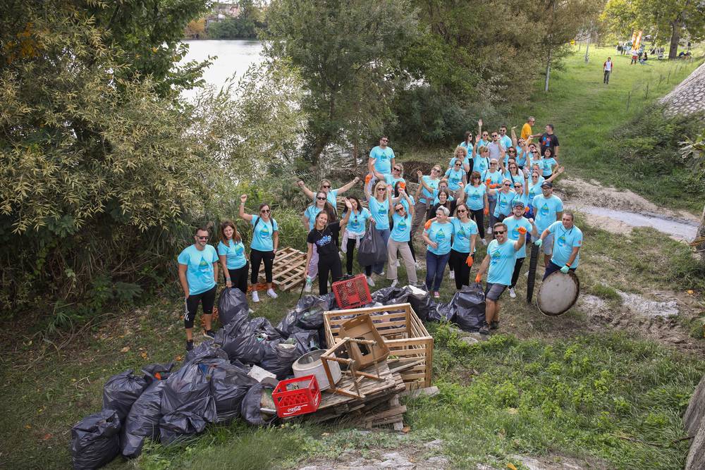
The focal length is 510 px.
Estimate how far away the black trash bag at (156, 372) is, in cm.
558.2
